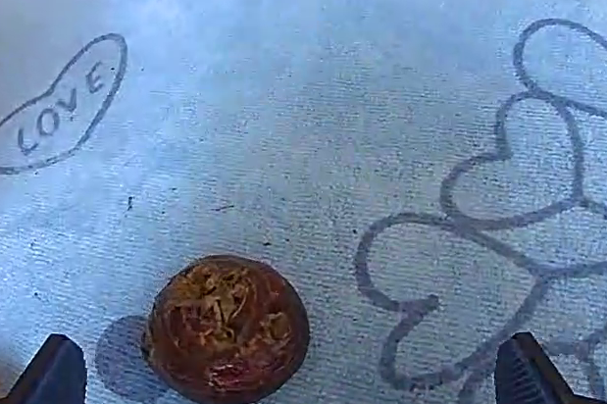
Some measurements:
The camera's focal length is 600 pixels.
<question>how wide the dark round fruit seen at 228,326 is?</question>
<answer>3.9 cm</answer>
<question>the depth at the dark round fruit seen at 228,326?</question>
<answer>14.0 cm</answer>
